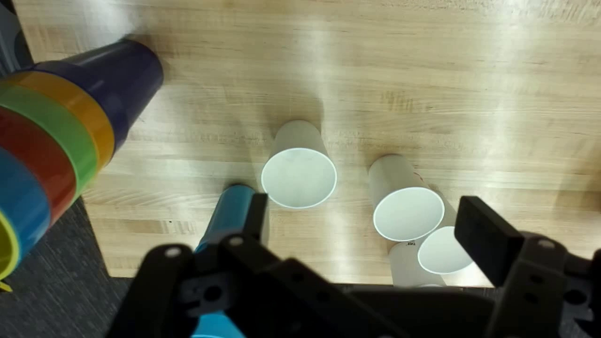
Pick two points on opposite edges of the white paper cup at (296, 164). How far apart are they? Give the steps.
Actual size ≈ 7.3 cm
Endpoints: (271, 154), (336, 180)
Apparent size = √((336 - 271)² + (180 - 154)²) = 70 px
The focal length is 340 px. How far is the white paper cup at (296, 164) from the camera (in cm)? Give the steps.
Distance = focal length · actual size / apparent size = 340 · 7.3 / 70 = 35.5 cm
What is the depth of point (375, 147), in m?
0.439
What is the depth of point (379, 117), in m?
0.417
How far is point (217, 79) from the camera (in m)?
0.396
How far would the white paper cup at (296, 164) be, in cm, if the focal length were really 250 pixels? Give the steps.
Distance = focal length · actual size / apparent size = 250 · 7.3 / 70 = 26.1 cm
